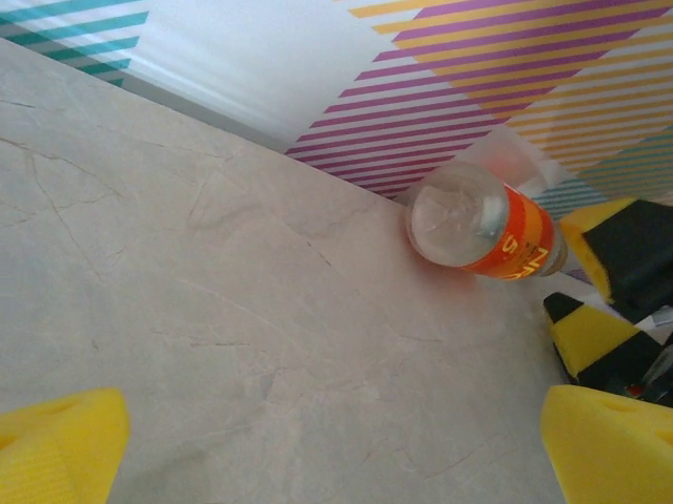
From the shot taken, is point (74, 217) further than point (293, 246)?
No

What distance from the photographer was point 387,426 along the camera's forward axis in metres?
0.193

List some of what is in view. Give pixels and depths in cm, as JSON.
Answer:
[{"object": "striped back wall", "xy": [263, 63], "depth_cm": 18.1}]

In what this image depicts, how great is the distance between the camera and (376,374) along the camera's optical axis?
0.202 metres

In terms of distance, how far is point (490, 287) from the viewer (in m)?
0.301

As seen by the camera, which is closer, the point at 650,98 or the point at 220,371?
the point at 220,371

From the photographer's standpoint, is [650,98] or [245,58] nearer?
[245,58]

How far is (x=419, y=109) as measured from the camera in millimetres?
212

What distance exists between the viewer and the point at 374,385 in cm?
19.8

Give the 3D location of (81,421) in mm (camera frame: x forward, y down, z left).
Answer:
(77, 32, 47)

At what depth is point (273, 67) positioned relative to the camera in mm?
183

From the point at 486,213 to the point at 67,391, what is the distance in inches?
7.76

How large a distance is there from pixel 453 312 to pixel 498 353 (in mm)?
48

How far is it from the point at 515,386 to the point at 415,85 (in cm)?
20.2

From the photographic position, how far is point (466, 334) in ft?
0.856

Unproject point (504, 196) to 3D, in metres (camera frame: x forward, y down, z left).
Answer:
(0.215, -0.030, -0.091)

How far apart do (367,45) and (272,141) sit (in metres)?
0.072

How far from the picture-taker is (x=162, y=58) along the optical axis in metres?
0.175
